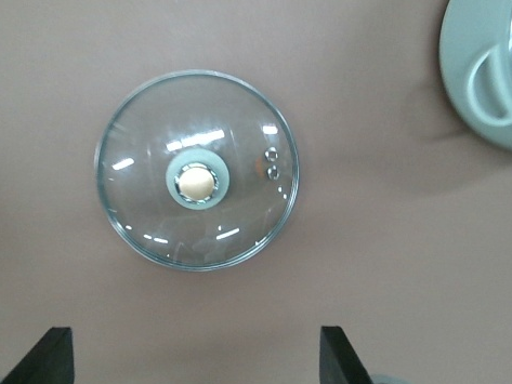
Which vertical adjustment, up or down in the camera picture, aims the jaws straight at the lid at 196,183?
=> up
what's the forward distance to the lid at 196,183 from the fingertips along the gripper's axis
=> about 297 millimeters
How far to the side of the end effector does the lid at 196,183 lie?
=> left by 20 millimeters
